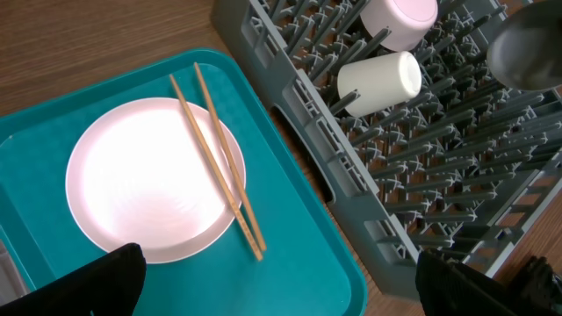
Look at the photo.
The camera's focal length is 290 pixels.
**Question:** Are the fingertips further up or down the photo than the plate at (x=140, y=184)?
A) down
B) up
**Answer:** A

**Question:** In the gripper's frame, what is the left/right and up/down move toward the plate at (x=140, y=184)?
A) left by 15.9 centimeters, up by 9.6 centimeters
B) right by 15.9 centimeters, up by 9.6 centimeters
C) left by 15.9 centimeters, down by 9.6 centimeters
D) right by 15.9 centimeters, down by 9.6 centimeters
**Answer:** C

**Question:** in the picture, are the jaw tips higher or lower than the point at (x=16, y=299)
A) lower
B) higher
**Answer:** B

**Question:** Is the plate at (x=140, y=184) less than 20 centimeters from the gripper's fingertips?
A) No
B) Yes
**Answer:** A

